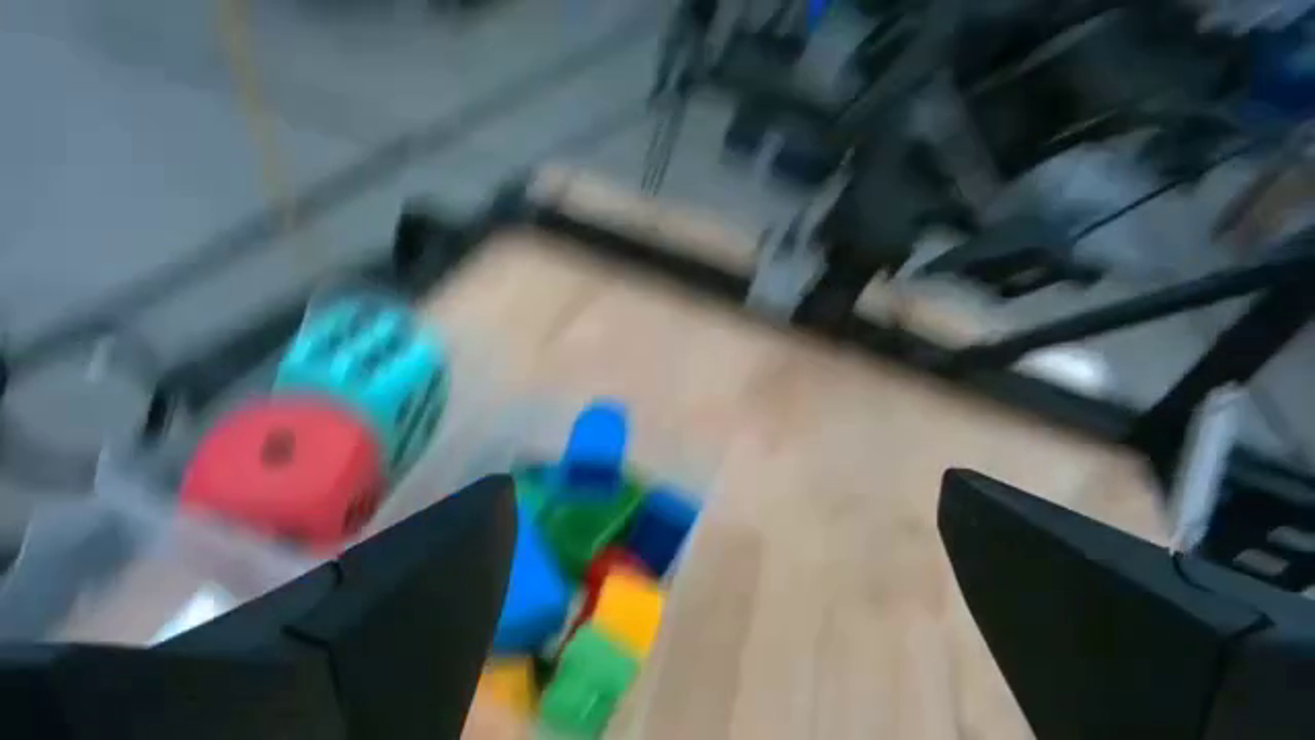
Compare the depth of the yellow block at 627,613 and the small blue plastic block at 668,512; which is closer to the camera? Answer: The yellow block.
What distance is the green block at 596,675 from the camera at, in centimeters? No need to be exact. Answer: 27 centimeters.
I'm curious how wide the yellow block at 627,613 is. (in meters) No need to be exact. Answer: 0.03 meters.
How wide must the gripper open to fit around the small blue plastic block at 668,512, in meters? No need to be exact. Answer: 0.03 meters.
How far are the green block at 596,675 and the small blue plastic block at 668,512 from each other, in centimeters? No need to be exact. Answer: 11 centimeters.
